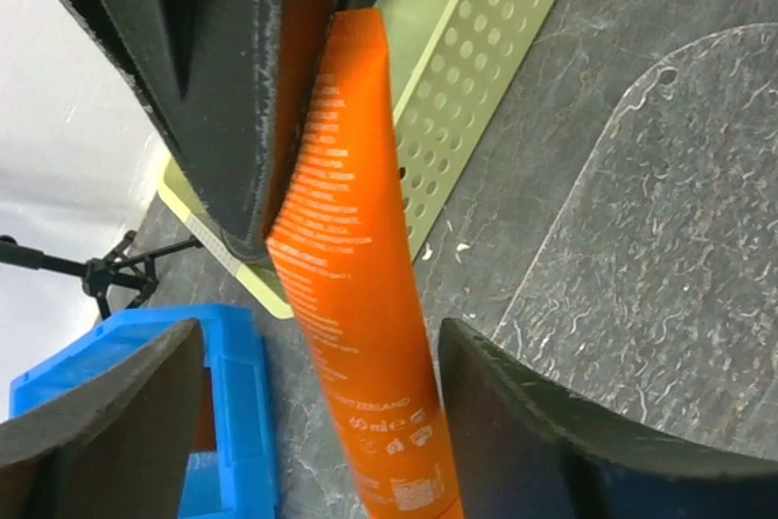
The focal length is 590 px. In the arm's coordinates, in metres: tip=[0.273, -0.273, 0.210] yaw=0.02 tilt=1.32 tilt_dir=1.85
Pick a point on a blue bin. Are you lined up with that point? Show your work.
Blue bin: pixel (228, 503)
Spot straight below the gripper: (609, 390)
Offset right in the picture ≈ -0.224 m
Offset up in the picture ≈ -0.058 m
Picture right, in the arm's axes = (cos(yaw), sin(yaw)) = (cos(0.02), sin(0.02)) = (1.000, 0.020)
Picture up, in the arm's axes = (-sin(yaw), cos(yaw)) = (-0.020, 1.000)
Move = offset right × picture right + offset up × picture up = -0.224 × (1.000, 0.020) + (-0.058) × (-0.020, 1.000) = (-0.223, -0.062) m
New position = tip + move = (0.273, -0.273) + (-0.223, -0.062) = (0.050, -0.335) m
Distance to move = √((-0.223)² + (-0.062)²) = 0.231 m
Lined up (within 0.02 m)? 0.231 ≥ 0.02, so no
